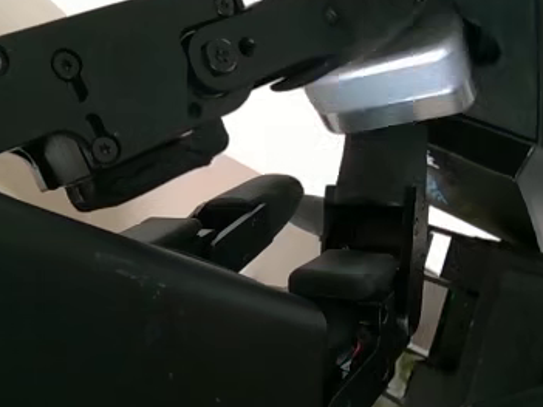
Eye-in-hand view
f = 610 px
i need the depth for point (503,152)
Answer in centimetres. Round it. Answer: About 21 centimetres
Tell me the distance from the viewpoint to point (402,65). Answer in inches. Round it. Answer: About 5 inches
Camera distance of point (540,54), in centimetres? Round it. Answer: About 13 centimetres
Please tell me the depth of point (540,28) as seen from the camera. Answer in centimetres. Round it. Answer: About 12 centimetres
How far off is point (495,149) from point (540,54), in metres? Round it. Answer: About 0.09 metres
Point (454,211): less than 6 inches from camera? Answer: No
